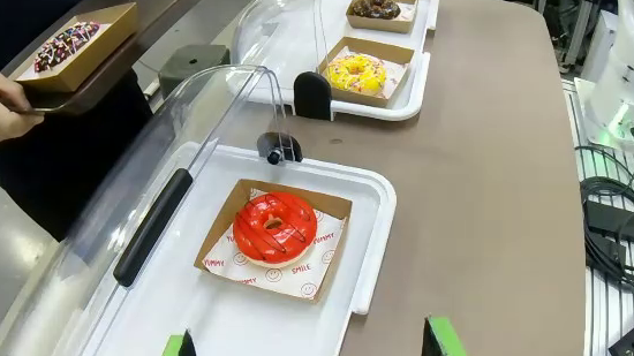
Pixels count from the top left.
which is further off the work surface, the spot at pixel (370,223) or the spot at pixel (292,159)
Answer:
the spot at pixel (292,159)
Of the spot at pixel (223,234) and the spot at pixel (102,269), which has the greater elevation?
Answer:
the spot at pixel (102,269)
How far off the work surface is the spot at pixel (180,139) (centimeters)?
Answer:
17.6 cm
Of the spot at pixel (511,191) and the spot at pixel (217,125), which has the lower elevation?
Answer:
the spot at pixel (511,191)
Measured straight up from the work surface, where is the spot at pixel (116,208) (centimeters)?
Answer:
17.1 cm
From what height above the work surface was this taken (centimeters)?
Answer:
41.1 cm
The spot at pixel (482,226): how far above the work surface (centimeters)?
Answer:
0.0 cm
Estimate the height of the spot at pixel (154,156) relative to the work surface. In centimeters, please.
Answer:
17.2 cm
